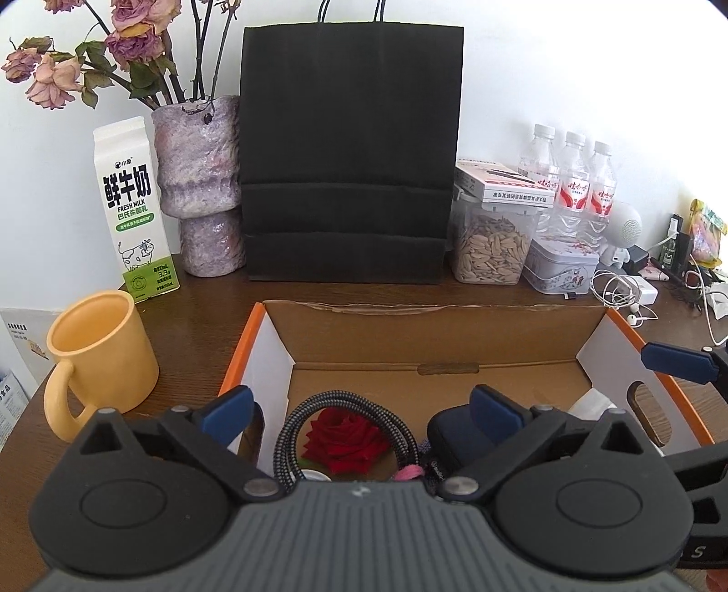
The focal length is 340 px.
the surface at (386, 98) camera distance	32.3 cm
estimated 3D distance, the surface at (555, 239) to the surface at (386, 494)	49.2 cm
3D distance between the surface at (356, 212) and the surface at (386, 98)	14.1 cm
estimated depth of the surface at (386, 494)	5.7 cm
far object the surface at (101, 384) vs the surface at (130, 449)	the surface at (101, 384)
